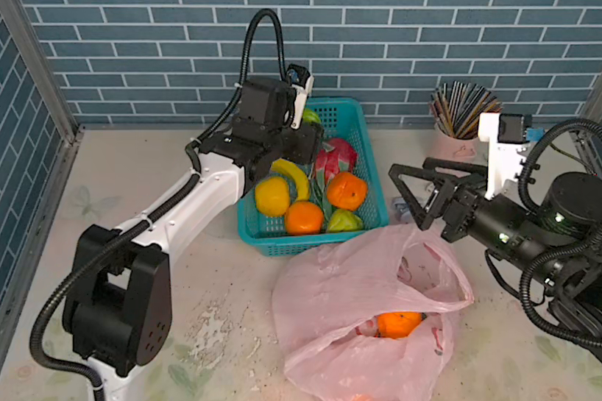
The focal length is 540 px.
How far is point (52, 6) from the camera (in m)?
1.03
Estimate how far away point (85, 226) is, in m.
1.07
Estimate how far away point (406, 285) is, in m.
0.74
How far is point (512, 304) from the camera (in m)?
0.96
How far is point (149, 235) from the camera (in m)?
0.55
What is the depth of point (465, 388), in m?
0.87
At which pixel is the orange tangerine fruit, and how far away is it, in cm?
(303, 218), 103.6 cm
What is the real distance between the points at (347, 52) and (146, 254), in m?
0.72
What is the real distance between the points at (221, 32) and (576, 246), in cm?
79.2
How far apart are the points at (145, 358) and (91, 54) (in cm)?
77.7
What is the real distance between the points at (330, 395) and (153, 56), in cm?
74.7
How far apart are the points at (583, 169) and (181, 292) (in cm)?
88.0
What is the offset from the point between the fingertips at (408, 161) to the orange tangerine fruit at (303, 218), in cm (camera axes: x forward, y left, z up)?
39.6, 12.7, -9.8
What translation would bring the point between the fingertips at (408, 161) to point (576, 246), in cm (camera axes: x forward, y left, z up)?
-15.0, -12.3, -8.0
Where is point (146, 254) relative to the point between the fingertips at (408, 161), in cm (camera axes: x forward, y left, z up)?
-11.6, 27.5, -9.3
